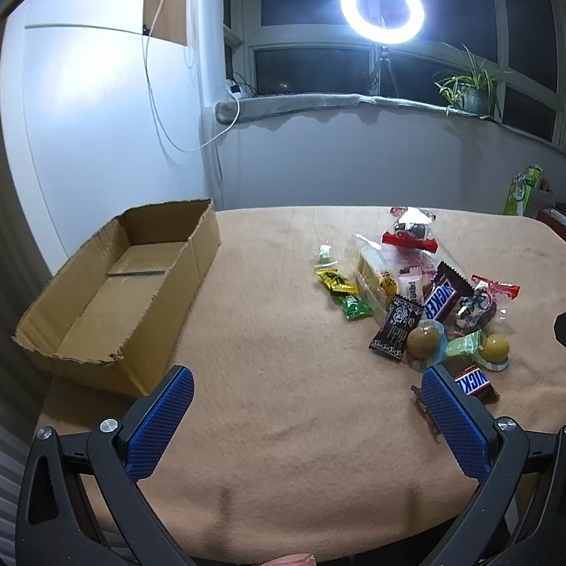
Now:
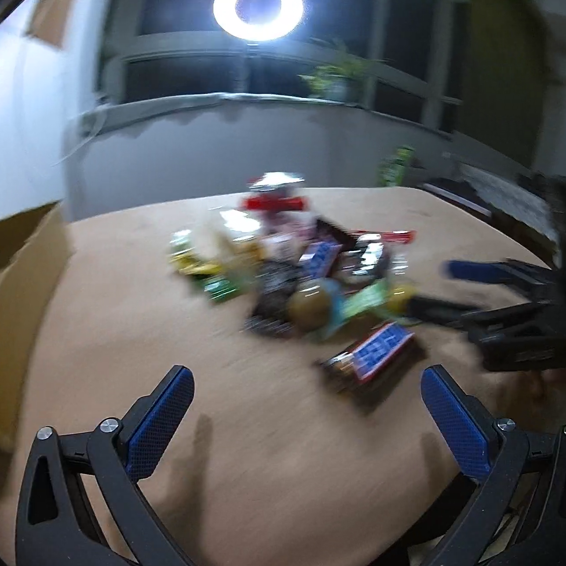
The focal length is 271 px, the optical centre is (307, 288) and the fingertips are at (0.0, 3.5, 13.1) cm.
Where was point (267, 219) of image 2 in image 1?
[402, 256]
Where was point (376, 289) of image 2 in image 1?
[475, 336]
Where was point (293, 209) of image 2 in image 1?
[424, 249]
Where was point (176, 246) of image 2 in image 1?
[321, 259]
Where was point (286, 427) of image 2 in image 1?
[378, 429]
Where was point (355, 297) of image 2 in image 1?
[458, 340]
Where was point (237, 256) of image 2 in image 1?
[374, 286]
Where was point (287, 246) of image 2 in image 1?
[415, 286]
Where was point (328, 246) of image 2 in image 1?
[448, 293]
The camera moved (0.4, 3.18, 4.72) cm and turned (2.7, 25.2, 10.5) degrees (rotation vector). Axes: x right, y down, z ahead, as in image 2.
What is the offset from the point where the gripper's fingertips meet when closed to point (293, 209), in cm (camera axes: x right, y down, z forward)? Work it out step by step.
Same point in image 1: (424, 249)
Lens distortion: small
Without the rotation = (424, 249) rotated by (-2.7, -25.2, -10.5) degrees = (292, 256)
Disparity in y = 256 - 209 = 47 px
Pixels from centre = 256 - 288 = -32 px
Depth = (focal length · move down - pixels from centre · move ahead) / disparity = (271 · 3.18 - (-32) · 4.72) / 47 = (861.78 - (-151.04)) / 47 = 1012.82 / 47 = 21.5 cm
Right of the camera = (x - centre x) · depth / focal length = (293 - 307) · 21.5 / 271 = -1.1 cm
Down from the camera = (y - centre y) · depth / focal length = (209 - 288) · 21.5 / 271 = -6.3 cm
Offset = (right, down, depth) - fingertips = (-1.1, -6.3, 21.5) - (0.0, 3.5, 13.1) = (-1.1, -9.8, 8.4) cm
Would closing now pinch that exact spot? no
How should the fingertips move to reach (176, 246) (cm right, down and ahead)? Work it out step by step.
Same point in image 1: (321, 259)
Lens distortion: too large to triangulate
Depth ≈ 24.1 cm
Right of the camera ≈ -12.8 cm
Down from the camera ≈ -4.1 cm
Offset = (right, down, depth) - fingertips = (-12.8, -4.1, 24.1) - (0.0, 3.5, 13.1) = (-12.8, -7.6, 11.0) cm
Would closing now pinch that exact spot? no
